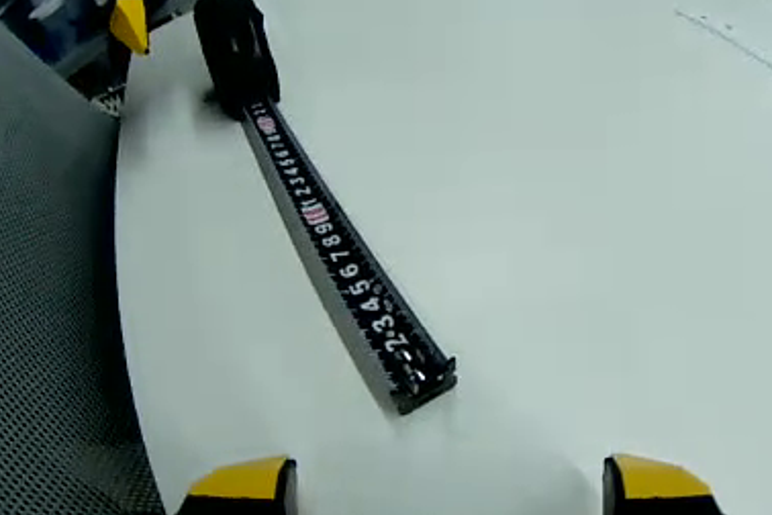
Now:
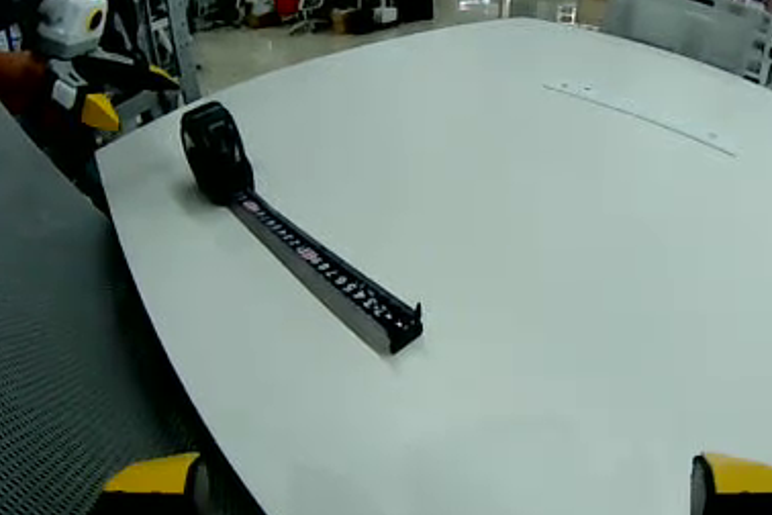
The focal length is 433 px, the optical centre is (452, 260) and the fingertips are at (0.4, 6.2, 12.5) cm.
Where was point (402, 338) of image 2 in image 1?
[418, 394]
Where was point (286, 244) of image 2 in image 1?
[291, 192]
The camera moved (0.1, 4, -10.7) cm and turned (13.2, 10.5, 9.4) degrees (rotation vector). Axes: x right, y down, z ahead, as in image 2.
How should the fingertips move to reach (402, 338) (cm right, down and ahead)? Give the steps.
Match in image 1: (418, 394)
Lens distortion: small
With the camera's turn undone = (418, 394) rotated by (-13.2, -10.5, -9.4) degrees = (363, 531)
Shift in y = 531 − 338 = 193 px
Pixels from centre = 531 − 260 = 271 px
Depth = (focal length × move down − pixels from centre × move ahead) ÷ shift = (433 × 4 − 271 × (-10.7)) ÷ 193 = (1732 − (-2899.7)) ÷ 193 = 4631.7 ÷ 193 = 24.0 cm
Right of the camera = (x − centre x) × depth ÷ focal length = (402 − 452) × 24.0 ÷ 433 = -2.8 cm
Down from the camera = (y − centre y) × depth ÷ focal length = (338 − 260) × 24.0 ÷ 433 = 4.3 cm
Offset = (right, down, depth) − fingertips = (-2.8, 4.3, 24.0) − (0.4, 6.2, 12.5) = (-3.2, -1.9, 11.5) cm
Between the fingers? no
